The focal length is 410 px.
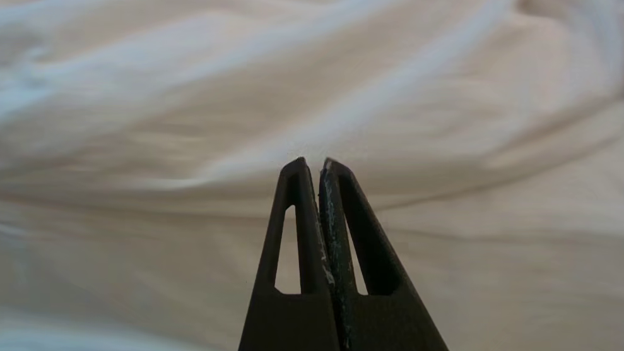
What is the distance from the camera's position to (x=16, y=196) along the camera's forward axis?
0.340 m

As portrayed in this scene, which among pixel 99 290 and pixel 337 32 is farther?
pixel 99 290

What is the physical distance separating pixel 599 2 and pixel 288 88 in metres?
0.279

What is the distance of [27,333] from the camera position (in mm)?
443

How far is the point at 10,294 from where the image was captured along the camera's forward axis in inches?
16.49

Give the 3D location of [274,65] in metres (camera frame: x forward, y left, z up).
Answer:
(0.286, 0.027, 0.077)

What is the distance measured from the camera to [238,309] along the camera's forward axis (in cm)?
39.1

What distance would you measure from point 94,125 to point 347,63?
0.186m

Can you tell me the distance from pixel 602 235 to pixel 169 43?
1.180 feet

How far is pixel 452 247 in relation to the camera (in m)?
0.330

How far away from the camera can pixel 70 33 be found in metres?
0.300

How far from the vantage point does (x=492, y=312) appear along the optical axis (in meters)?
0.350

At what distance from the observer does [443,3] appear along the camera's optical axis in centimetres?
30.6

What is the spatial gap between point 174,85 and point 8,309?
14.18 inches

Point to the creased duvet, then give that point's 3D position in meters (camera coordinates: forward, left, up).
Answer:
(199,118), at (0.286, 0.080, 0.040)

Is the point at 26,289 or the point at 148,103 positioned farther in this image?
the point at 26,289

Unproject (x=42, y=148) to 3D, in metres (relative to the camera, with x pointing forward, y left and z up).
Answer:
(0.291, 0.200, 0.020)
